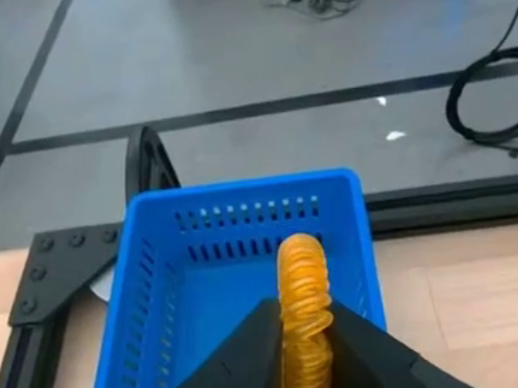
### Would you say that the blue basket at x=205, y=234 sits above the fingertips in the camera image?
yes

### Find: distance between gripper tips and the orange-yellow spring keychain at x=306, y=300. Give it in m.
0.013

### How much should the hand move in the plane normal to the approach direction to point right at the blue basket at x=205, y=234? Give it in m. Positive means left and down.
+0.034, +0.026

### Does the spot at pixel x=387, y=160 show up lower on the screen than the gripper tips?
no

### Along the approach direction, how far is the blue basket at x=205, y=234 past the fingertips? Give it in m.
0.128

